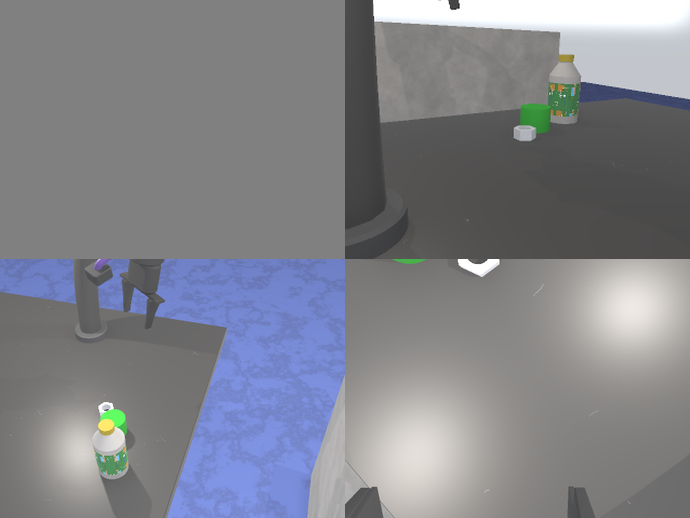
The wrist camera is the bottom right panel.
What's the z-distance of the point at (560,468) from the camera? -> 0.346 m
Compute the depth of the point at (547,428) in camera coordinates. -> 0.337 m
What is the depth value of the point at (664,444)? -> 0.343 m
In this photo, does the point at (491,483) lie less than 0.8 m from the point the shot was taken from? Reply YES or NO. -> YES
